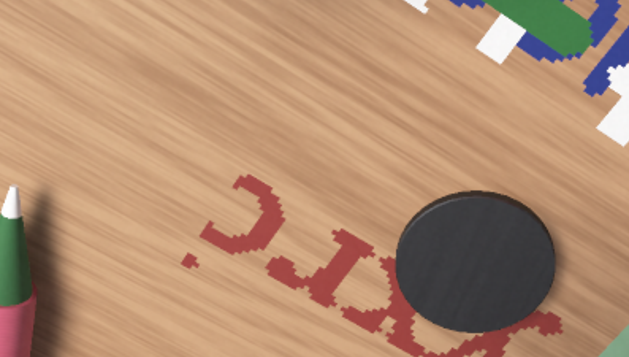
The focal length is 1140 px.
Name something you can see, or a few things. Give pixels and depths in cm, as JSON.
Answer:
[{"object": "coin", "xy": [476, 262], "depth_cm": 15.3}]

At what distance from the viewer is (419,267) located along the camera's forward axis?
15.4cm

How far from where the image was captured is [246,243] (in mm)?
157

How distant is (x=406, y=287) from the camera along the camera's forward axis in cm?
15.6

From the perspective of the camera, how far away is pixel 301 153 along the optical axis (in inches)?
5.91

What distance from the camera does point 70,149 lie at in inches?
6.04

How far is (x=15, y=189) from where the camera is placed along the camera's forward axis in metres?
0.151

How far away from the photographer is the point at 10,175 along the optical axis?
6.15 inches
